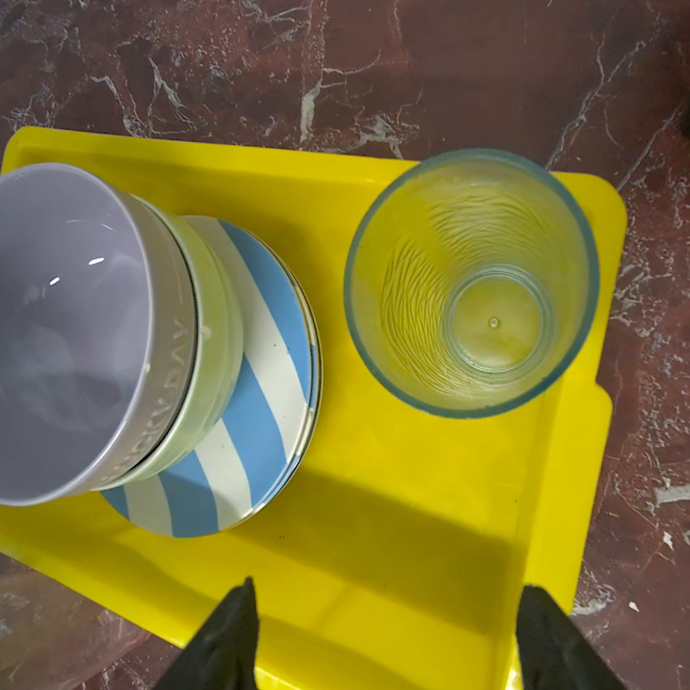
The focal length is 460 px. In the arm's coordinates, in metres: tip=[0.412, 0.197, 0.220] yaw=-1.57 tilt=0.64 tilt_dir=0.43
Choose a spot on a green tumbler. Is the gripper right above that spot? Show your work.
Green tumbler: pixel (474, 282)
Where the gripper would land: (475, 467)
Gap right in the picture: about 0.004 m
Gap up in the picture: about 0.107 m
Picture right, in the arm's axes = (cos(yaw), sin(yaw)) = (cos(-1.57), sin(-1.57)) = (0.001, -1.000)
Picture up, in the arm's axes = (-sin(yaw), cos(yaw)) = (1.000, 0.001)
Move = gap right * picture right + gap up * picture up = 0.004 * (0.001, -1.000) + 0.107 * (1.000, 0.001) = (0.107, -0.004) m
Goal = tip + move = (0.412, 0.197) + (0.107, -0.004) = (0.519, 0.193) m
Distance to move = sqrt(0.107^2 + (-0.004)^2) = 0.107 m
Lined up (within 0.02 m)? 0.107 >= 0.02, so no
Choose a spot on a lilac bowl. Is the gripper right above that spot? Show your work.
Lilac bowl: pixel (39, 329)
Where the gripper would land: (475, 467)
Gap right in the picture: about -0.244 m
Gap up in the picture: about 0.080 m
Picture right, in the arm's axes = (cos(yaw), sin(yaw)) = (cos(-1.57), sin(-1.57)) = (0.001, -1.000)
Picture up, in the arm's axes = (-sin(yaw), cos(yaw)) = (1.000, 0.001)
Move = gap right * picture right + gap up * picture up = -0.244 * (0.001, -1.000) + 0.080 * (1.000, 0.001) = (0.080, 0.244) m
Goal = tip + move = (0.412, 0.197) + (0.080, 0.244) = (0.492, 0.441) m
Distance to move = sqrt(0.080^2 + 0.244^2) = 0.257 m
Lined up (within 0.02 m)? 0.257 >= 0.02, so no
